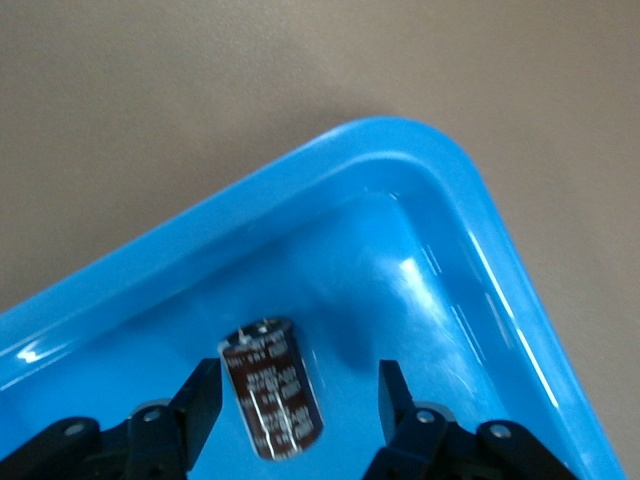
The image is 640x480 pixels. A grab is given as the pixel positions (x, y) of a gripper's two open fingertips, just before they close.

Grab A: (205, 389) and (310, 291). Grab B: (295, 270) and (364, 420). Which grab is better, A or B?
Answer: A

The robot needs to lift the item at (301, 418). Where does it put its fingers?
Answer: [[219, 395], [334, 358]]

